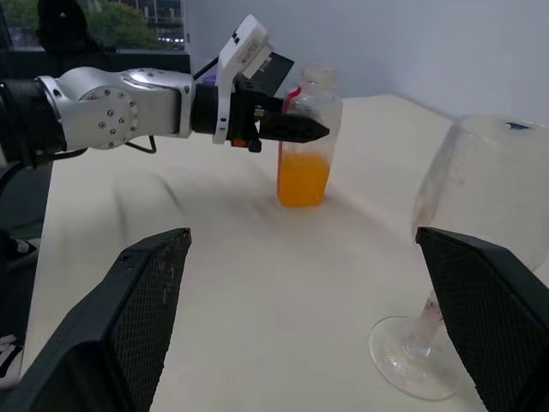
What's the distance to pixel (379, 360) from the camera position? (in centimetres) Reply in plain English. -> The camera is 25 centimeters from pixel (379, 360).
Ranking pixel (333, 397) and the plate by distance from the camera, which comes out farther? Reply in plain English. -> This photo doesn't show any plate.
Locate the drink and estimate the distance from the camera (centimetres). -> (304, 178), 39 centimeters
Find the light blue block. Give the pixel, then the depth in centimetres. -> There isn't a light blue block in this view.
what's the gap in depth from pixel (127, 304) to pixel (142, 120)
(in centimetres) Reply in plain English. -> It's 25 centimeters farther away.
